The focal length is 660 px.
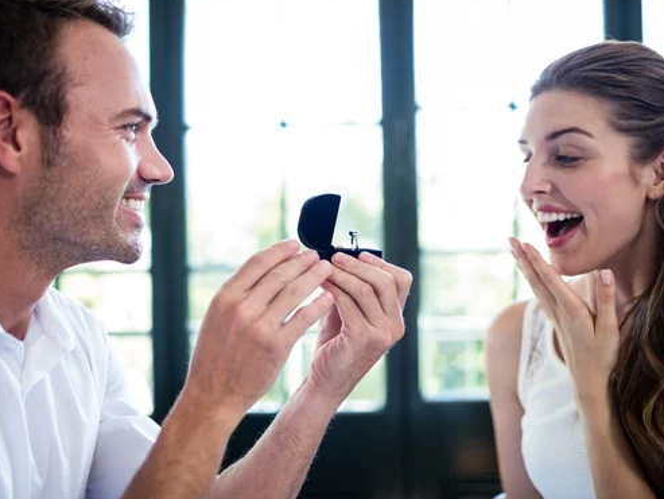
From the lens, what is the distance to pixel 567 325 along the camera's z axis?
1.49 m

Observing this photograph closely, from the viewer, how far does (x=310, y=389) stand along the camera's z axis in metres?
1.37

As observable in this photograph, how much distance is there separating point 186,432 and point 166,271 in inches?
86.6

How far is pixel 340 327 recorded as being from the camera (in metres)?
1.45

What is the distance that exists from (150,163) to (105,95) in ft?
0.52

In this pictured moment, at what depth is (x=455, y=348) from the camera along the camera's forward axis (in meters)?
3.18

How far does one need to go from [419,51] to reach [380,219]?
810mm

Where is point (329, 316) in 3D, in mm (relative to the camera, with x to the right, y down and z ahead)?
(-6, 147, 1456)

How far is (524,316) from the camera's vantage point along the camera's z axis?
195 centimetres

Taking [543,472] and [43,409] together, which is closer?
[43,409]

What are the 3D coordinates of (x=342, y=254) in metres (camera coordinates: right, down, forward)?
(0.02, 0.01, 1.23)

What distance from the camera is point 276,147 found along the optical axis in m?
3.17

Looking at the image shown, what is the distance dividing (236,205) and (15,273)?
2.01 m

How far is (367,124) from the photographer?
314 centimetres

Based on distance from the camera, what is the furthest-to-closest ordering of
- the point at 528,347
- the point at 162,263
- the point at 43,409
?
the point at 162,263 > the point at 528,347 > the point at 43,409

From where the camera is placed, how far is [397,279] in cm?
127

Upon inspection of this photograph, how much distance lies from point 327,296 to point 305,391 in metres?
0.28

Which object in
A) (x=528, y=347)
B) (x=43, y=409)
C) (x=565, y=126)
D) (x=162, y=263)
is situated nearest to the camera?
(x=43, y=409)

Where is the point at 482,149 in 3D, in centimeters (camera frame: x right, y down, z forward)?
(72, -48, 318)

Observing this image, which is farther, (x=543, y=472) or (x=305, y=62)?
(x=305, y=62)

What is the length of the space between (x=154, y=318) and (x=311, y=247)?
6.72 ft

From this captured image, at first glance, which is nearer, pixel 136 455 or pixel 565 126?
pixel 136 455

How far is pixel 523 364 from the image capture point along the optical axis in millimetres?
1866
